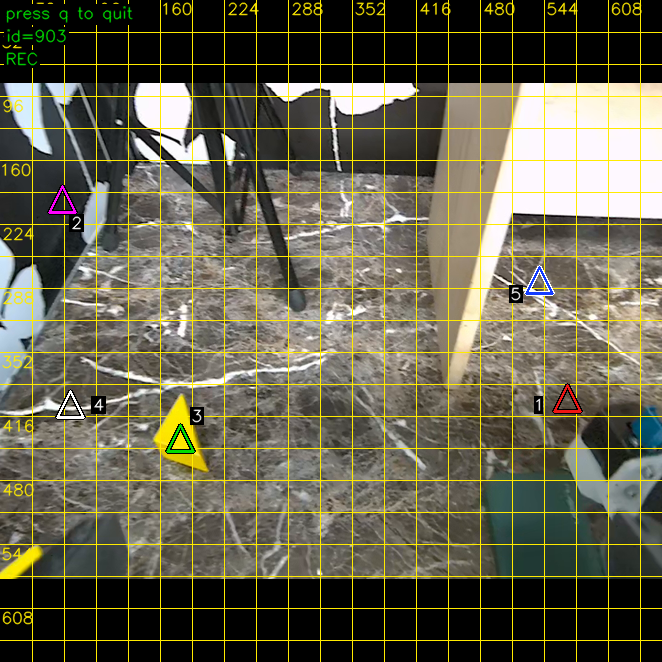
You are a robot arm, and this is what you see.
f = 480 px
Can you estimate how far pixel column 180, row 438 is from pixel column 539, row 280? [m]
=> 0.387
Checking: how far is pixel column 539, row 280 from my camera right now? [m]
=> 0.517
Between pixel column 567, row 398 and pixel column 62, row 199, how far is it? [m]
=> 0.572
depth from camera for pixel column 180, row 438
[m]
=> 0.400
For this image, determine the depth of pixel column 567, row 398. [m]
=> 0.434
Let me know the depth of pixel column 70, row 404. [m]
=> 0.451
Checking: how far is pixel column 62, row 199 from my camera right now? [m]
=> 0.568
